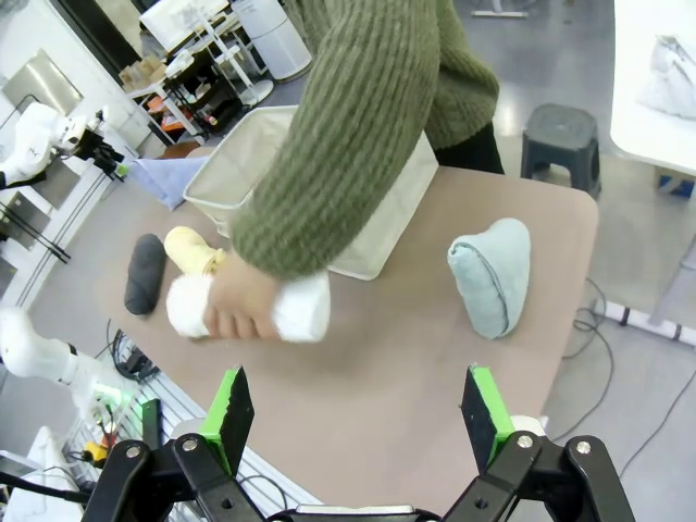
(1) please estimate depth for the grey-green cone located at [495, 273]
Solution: Looks like 39.7 cm.
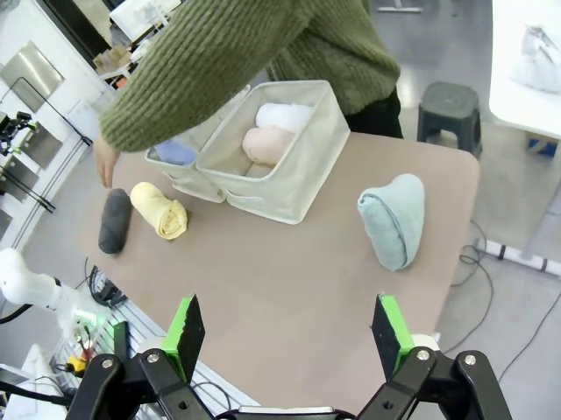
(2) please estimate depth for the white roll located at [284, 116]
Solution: Looks like 71.4 cm.
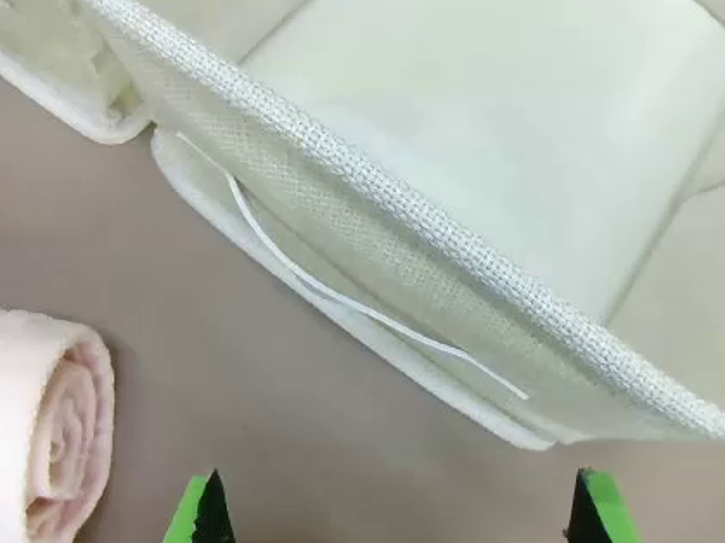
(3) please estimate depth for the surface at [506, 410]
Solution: Looks like 22.5 cm.
